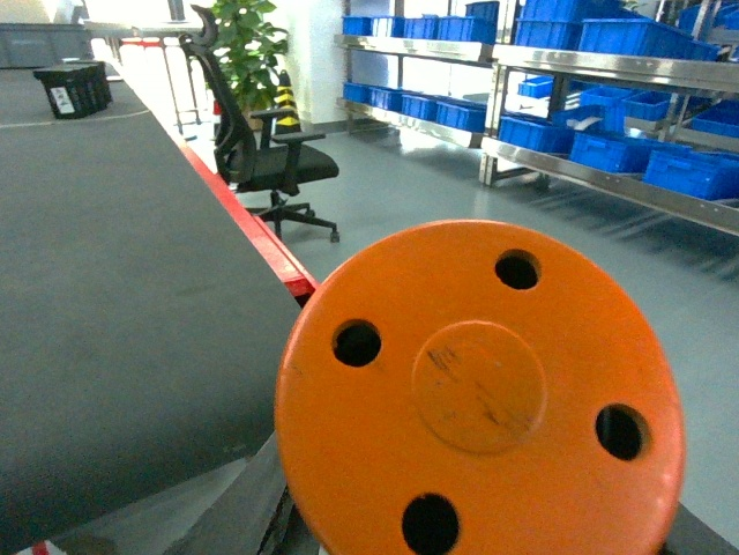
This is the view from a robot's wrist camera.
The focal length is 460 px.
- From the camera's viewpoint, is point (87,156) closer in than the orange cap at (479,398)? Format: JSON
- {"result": false}
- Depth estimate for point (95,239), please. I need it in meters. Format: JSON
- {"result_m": 0.669}
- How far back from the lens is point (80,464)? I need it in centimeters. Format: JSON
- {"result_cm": 35.9}
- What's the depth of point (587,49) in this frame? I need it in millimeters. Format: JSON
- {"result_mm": 2357}
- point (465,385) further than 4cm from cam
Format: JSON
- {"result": true}
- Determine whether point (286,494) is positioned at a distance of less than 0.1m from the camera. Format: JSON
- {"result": true}
